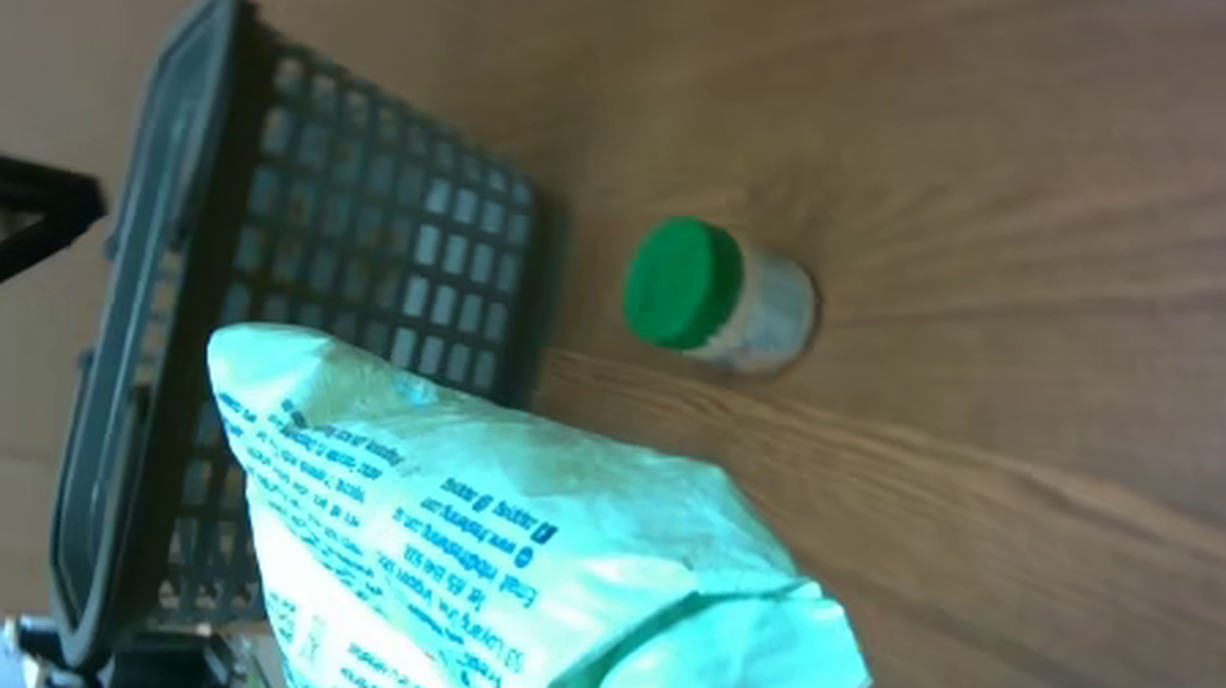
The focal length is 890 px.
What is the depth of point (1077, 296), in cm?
36.7
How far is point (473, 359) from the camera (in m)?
0.642
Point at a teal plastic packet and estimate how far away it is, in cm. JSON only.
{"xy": [531, 580], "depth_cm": 7.8}
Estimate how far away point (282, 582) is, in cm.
11.5
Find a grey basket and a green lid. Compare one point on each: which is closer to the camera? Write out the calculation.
Grey basket: pixel (318, 214), depth: about 54.8 cm
Green lid: pixel (683, 279), depth: about 43.6 cm
Depths: 43.6 < 54.8
Answer: green lid
